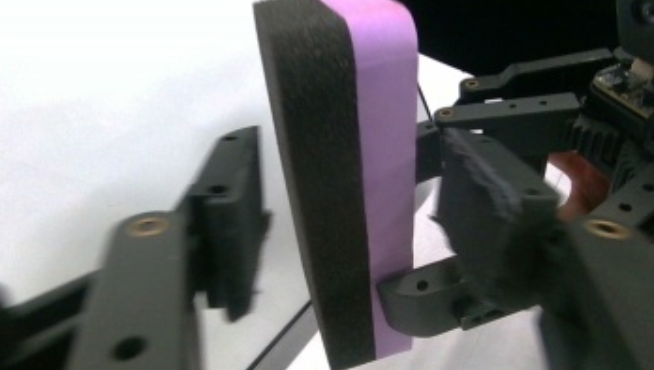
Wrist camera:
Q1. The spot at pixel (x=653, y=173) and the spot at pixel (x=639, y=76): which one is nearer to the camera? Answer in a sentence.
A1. The spot at pixel (x=653, y=173) is in front.

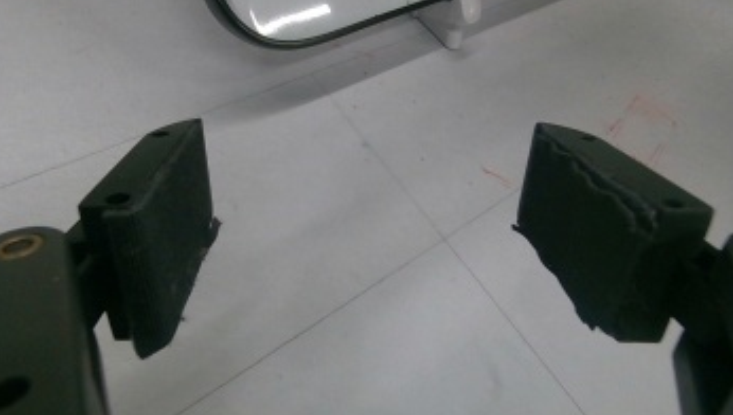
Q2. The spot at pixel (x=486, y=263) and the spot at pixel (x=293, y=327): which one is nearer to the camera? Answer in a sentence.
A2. The spot at pixel (x=293, y=327) is in front.

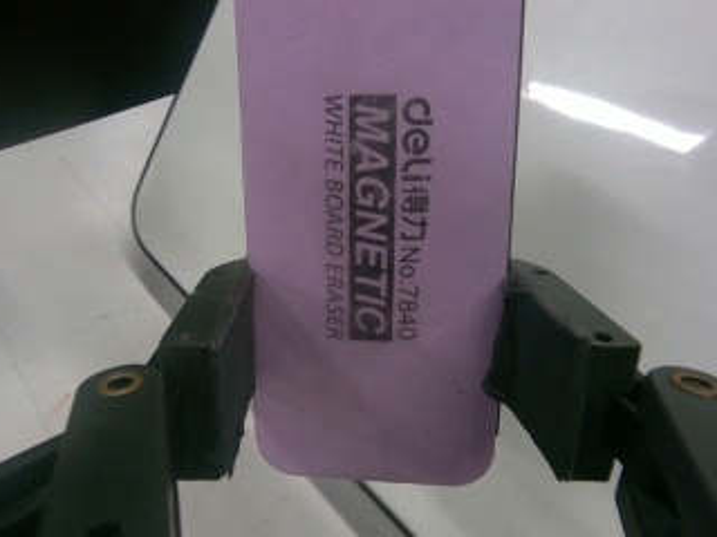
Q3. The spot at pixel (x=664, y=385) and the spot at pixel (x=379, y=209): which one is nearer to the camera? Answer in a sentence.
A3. The spot at pixel (x=664, y=385) is in front.

